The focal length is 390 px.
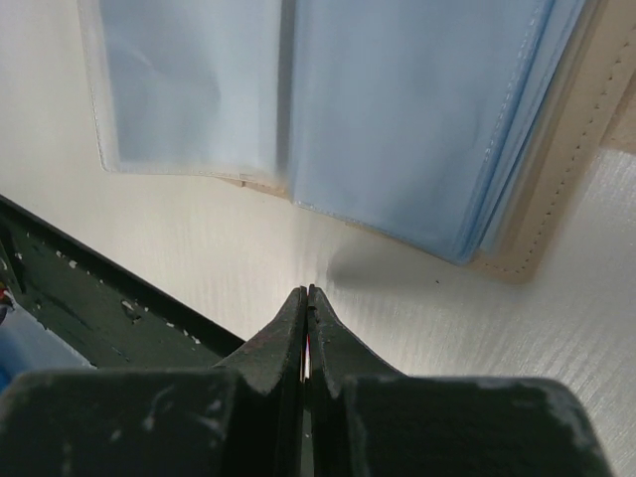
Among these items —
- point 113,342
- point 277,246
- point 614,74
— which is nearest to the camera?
point 614,74

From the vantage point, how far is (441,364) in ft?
0.449

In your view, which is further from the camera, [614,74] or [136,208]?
[136,208]

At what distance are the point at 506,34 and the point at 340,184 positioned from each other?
0.059m

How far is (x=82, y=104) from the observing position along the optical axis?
0.192 m

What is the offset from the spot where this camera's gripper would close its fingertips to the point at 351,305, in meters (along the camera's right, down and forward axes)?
(0.016, 0.004, 0.000)

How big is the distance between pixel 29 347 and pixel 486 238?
0.542m

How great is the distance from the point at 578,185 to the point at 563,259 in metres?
0.020

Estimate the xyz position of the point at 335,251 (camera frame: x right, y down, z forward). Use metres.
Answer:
(0.006, 0.004, 0.142)

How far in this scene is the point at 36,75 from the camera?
8.04 inches

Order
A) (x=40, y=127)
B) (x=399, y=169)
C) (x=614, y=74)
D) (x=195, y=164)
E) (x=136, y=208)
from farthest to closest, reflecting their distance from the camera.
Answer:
(x=40, y=127), (x=136, y=208), (x=195, y=164), (x=399, y=169), (x=614, y=74)

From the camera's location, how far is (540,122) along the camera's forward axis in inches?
3.51

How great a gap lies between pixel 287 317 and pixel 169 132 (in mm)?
72

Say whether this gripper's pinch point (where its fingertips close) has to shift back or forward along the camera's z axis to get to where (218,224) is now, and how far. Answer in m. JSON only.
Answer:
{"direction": "forward", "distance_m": 0.024}

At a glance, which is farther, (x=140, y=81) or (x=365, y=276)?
(x=365, y=276)

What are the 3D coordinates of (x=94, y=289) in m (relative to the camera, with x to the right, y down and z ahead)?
(-0.161, 0.035, 0.279)

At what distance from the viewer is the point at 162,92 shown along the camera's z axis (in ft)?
0.394

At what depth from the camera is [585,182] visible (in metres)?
0.090

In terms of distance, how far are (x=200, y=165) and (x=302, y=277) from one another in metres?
0.058

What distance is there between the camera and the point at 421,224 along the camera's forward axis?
115 mm

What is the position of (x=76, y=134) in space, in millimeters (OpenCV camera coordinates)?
(-130, -58, 208)

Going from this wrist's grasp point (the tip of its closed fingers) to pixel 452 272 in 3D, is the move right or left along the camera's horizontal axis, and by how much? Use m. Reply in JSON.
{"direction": "right", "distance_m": 0.045}

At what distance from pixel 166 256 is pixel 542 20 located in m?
0.191

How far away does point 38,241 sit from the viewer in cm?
30.5

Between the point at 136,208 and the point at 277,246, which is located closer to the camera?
the point at 277,246

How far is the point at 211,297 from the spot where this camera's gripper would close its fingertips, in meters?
0.075

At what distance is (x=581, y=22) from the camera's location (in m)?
0.078
